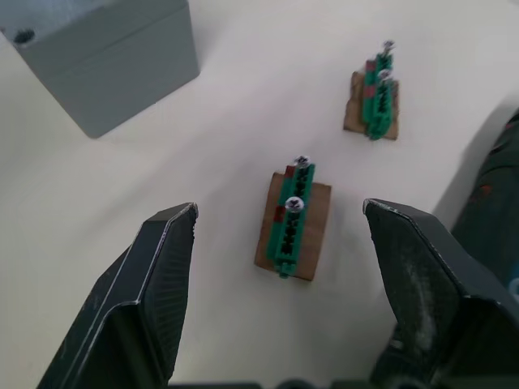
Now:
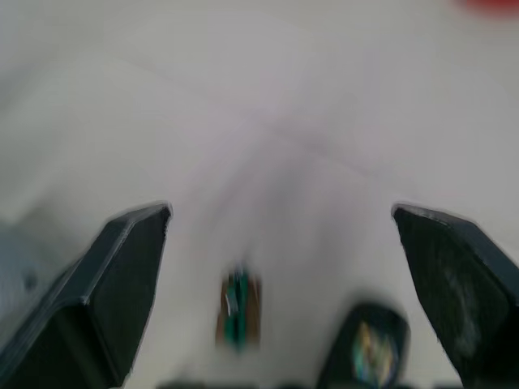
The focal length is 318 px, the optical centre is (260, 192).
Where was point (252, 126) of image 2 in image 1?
out of view
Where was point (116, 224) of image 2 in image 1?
on the gripper
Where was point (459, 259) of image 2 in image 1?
on the gripper
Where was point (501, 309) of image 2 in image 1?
on the gripper
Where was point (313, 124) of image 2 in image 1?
out of view
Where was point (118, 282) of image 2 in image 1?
on the gripper
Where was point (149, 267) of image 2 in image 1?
on the gripper
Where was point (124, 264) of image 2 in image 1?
on the gripper
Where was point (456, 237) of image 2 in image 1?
on the gripper
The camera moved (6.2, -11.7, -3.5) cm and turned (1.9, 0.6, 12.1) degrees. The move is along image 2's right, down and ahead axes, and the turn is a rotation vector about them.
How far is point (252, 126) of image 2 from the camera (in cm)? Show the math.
Same point in image 1: out of view, so can't triangulate
Depth by eye ≈ 25.9 cm
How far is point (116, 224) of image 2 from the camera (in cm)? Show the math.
Same point in image 1: it moves with the camera, so can't triangulate
Depth by eye ≈ 7.5 cm
